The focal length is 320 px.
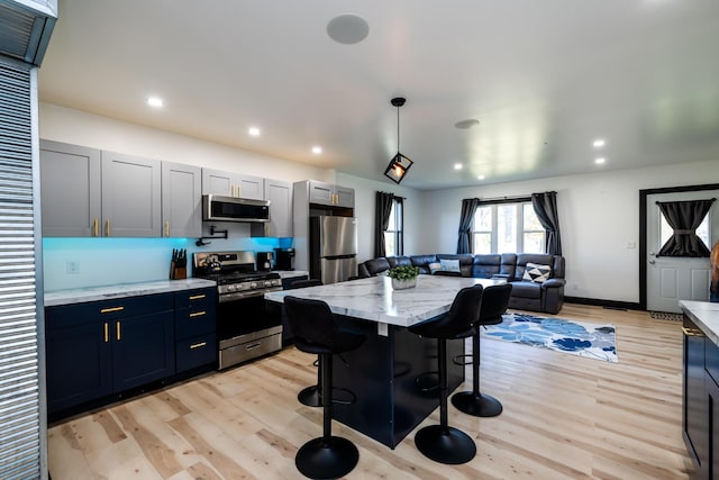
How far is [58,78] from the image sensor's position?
8.07 ft

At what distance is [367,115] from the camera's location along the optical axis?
10.7ft

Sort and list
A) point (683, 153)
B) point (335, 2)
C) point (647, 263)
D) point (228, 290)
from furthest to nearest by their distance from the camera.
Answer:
1. point (647, 263)
2. point (683, 153)
3. point (228, 290)
4. point (335, 2)

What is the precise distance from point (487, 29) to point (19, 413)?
3.15 metres

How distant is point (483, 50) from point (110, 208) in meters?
3.47

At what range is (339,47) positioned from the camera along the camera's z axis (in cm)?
212

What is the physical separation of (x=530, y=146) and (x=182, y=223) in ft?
15.2

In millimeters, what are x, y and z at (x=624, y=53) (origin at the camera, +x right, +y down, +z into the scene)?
(1849, -1303, 2203)

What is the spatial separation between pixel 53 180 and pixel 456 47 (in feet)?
11.1

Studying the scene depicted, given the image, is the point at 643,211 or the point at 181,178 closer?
the point at 181,178

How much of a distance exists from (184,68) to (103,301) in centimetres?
202

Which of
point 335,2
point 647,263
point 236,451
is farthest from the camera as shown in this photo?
point 647,263

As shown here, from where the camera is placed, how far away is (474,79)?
256cm

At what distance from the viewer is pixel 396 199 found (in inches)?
293

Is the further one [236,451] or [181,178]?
[181,178]

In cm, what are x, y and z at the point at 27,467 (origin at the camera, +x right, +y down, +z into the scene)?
(-151, 103, 143)

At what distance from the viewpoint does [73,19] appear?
1.82 metres

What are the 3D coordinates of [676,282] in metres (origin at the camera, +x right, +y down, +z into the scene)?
(5.58, 0.75, 5.55)

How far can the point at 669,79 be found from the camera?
2.56 meters

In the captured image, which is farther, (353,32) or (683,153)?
(683,153)

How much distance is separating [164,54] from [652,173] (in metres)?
7.53

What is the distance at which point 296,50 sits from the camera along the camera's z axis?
2.15 metres

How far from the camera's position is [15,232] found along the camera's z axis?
1429 millimetres
